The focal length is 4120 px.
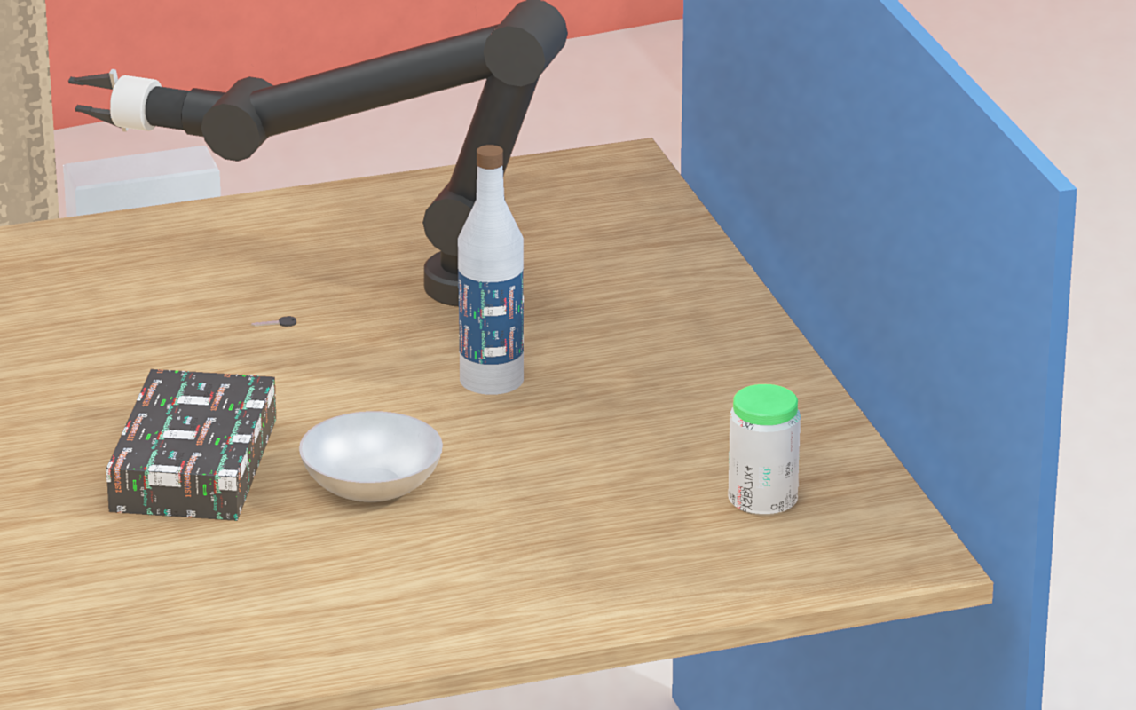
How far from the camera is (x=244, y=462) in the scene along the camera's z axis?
462.2cm

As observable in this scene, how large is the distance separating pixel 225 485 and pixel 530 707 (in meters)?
1.407

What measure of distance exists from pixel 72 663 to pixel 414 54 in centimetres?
96.9

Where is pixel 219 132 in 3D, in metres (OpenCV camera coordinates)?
(-0.427, -0.272, 5.046)

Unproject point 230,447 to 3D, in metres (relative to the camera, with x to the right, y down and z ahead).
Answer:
(-0.380, 0.104, 4.633)

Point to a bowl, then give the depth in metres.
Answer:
(371, 454), 4.715 metres

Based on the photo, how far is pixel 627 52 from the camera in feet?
25.859

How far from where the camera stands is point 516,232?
4787 mm

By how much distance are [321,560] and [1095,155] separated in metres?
3.259

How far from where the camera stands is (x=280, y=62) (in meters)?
7.706

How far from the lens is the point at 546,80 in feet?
25.498

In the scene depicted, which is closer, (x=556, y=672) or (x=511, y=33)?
(x=556, y=672)

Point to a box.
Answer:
(192,445)

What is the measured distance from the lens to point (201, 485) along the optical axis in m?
4.587

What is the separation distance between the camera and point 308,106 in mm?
5004

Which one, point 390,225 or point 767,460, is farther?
point 390,225

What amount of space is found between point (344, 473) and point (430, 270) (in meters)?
0.451

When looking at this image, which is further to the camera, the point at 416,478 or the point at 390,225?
the point at 390,225

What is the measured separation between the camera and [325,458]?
4691mm
